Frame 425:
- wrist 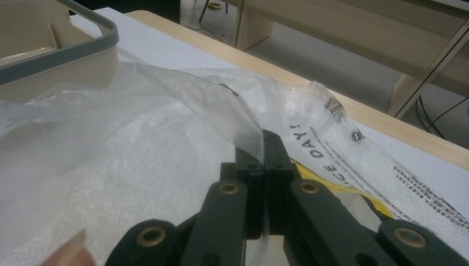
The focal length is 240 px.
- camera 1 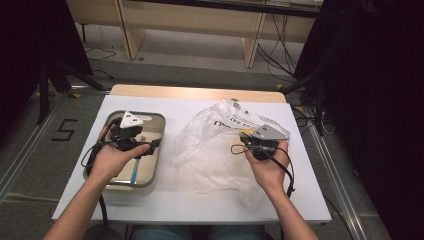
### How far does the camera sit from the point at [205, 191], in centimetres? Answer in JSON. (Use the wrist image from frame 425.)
{"value_cm": 25.5}

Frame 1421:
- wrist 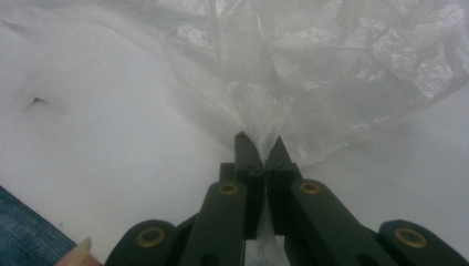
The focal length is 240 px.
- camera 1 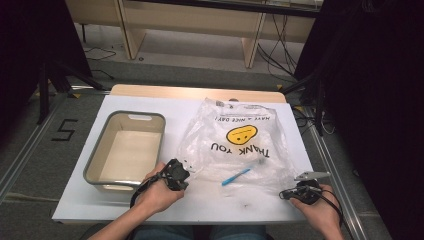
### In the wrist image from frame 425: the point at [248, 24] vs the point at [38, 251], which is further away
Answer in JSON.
{"value": "point at [248, 24]"}

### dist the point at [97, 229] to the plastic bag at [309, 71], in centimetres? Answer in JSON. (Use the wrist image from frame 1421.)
{"value_cm": 14.5}

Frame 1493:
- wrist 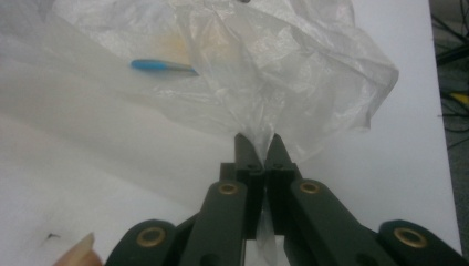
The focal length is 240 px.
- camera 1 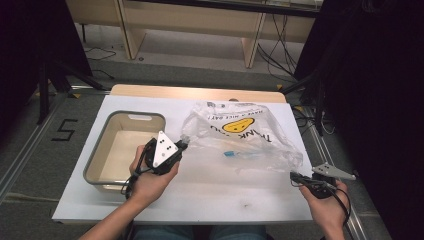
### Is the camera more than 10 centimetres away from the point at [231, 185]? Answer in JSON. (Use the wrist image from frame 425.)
{"value": false}

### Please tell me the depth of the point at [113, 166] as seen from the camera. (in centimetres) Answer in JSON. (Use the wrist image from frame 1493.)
{"value_cm": 20.4}

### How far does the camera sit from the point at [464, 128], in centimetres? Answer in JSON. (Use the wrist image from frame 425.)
{"value_cm": 146.0}

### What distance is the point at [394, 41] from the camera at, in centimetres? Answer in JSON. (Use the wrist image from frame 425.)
{"value_cm": 130.7}

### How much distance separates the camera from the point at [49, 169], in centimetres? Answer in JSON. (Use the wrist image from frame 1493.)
{"value_cm": 20.7}

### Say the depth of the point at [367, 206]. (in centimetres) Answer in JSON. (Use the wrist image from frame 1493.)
{"value_cm": 17.3}

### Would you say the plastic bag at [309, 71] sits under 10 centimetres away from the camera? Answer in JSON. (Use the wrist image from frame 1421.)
{"value": false}

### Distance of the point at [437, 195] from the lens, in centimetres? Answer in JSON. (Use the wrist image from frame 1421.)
{"value_cm": 11.4}

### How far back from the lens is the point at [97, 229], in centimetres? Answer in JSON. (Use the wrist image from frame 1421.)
{"value_cm": 12.0}

